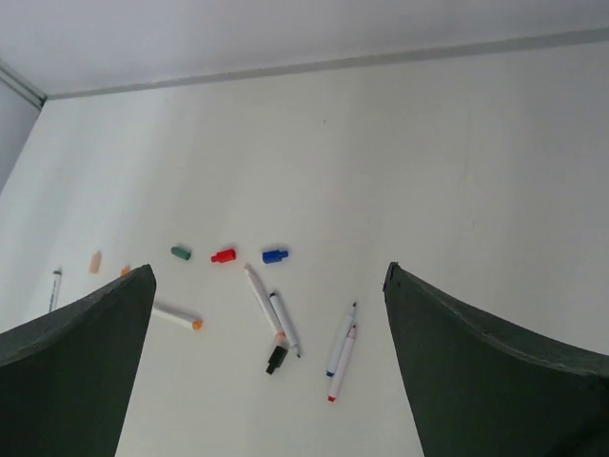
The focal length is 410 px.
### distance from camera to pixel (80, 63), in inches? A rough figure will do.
It's about 30 in away.

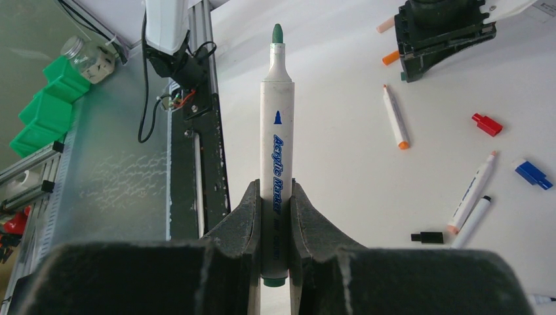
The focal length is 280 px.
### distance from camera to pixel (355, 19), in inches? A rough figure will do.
It's about 20 in away.

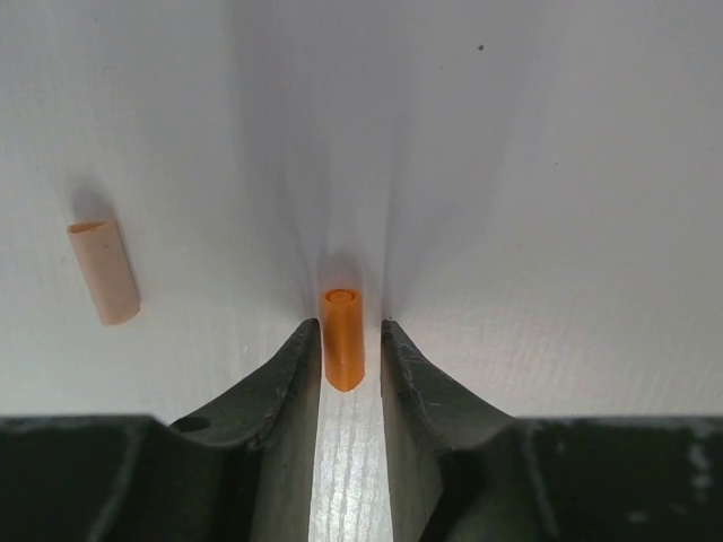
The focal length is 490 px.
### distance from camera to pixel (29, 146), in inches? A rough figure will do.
It's about 5 in away.

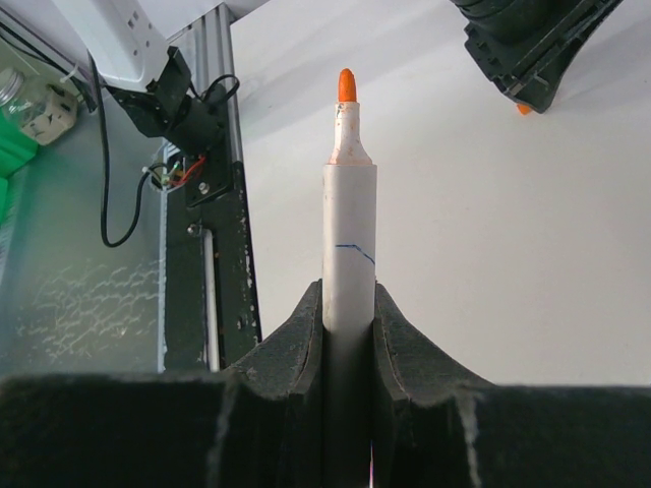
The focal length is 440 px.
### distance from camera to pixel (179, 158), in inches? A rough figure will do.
It's about 24 in away.

